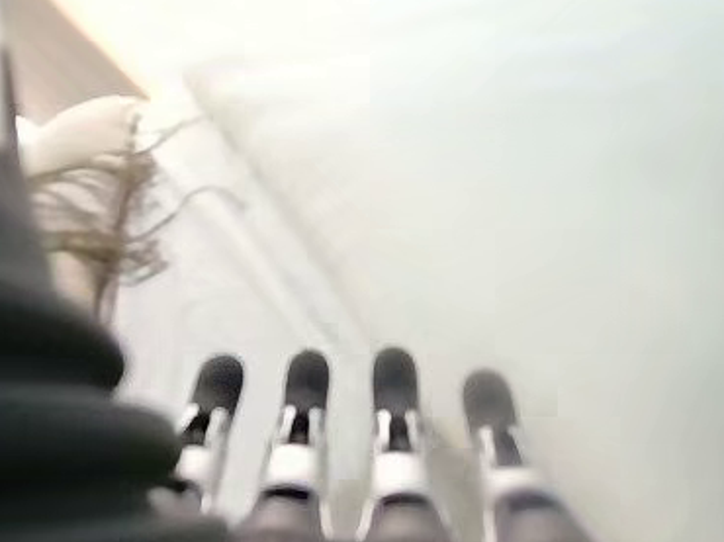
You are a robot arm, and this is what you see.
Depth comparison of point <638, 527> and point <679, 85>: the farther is point <679, 85>.
